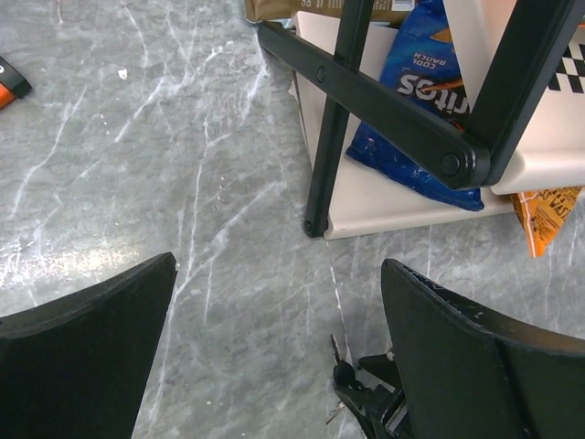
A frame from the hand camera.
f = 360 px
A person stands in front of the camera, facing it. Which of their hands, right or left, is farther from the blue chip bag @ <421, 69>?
right
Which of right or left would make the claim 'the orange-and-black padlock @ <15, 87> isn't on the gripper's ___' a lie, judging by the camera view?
left
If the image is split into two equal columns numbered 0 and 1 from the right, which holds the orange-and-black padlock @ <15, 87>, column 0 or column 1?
column 1
